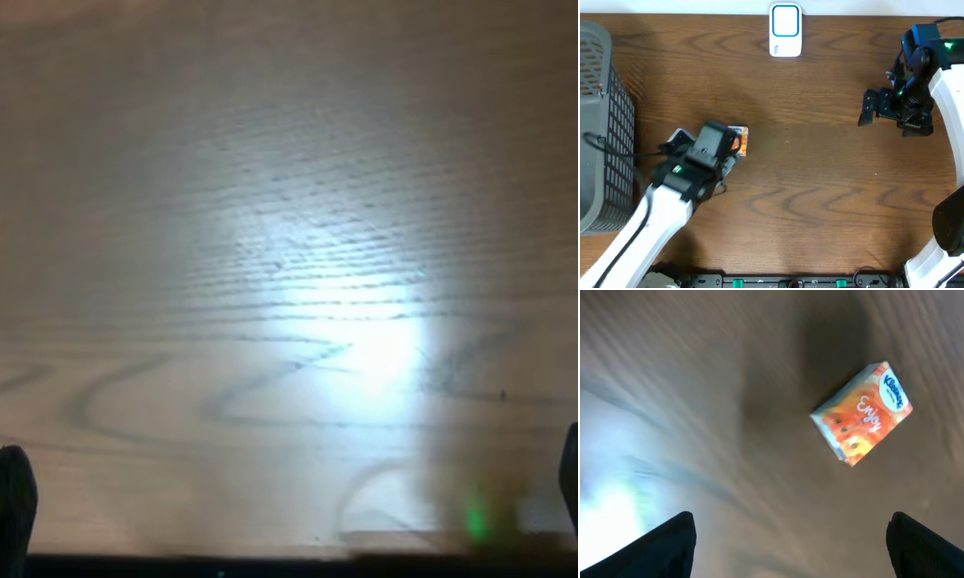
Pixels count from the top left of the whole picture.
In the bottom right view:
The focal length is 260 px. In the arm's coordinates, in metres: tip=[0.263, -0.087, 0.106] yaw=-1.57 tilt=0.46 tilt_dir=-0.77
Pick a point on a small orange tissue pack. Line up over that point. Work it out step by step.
Small orange tissue pack: pixel (862, 413)
Going straight down, the gripper lands at: (740, 457)
Offset right in the image ≈ 0.088 m
Offset up in the image ≈ 0.037 m
Image right, in the arm's axes = (cos(yaw), sin(yaw)) = (cos(-1.57), sin(-1.57)) = (0.001, -1.000)
Image up, in the arm's axes = (-sin(yaw), cos(yaw)) = (1.000, 0.001)
Move = offset right · image right + offset up · image up = 0.088 · (0.001, -1.000) + 0.037 · (1.000, 0.001) = (0.037, -0.088) m
Target = tip + move = (0.263, -0.087) + (0.037, -0.088) = (0.300, -0.175) m
Distance to move = √(0.037² + (-0.088)²) = 0.095 m
Lined up already (within 0.02 m)? 0.095 ≥ 0.02, so no
